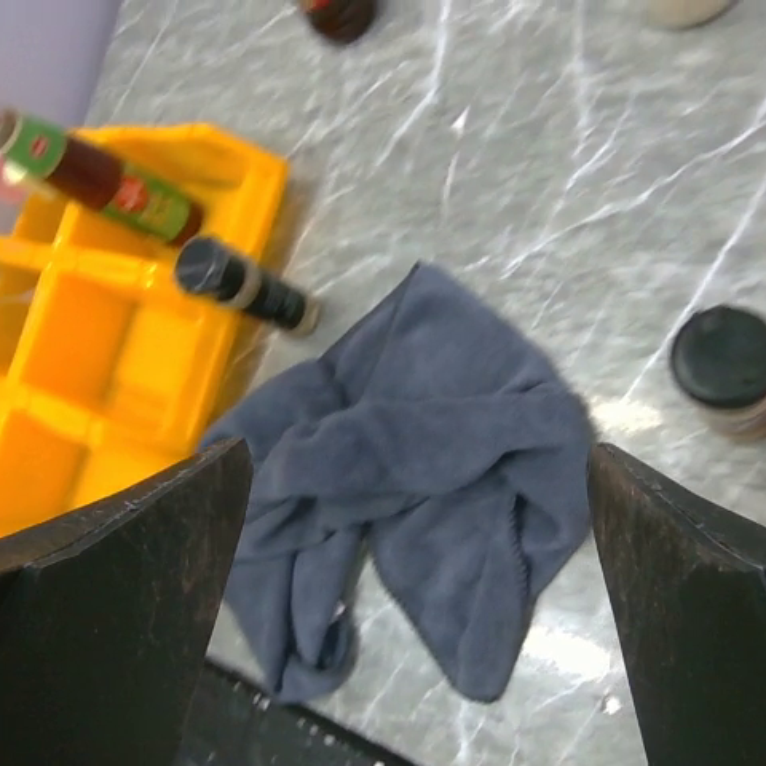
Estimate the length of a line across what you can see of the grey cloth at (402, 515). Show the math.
Real span ≈ 24.6 cm
Edge pixels: (289, 368), (515, 661)
Span in the image = sqrt((515 - 289)^2 + (661 - 368)^2) = 370 px
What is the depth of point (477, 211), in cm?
42.9
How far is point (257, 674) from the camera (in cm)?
43.5
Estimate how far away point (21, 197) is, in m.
0.582
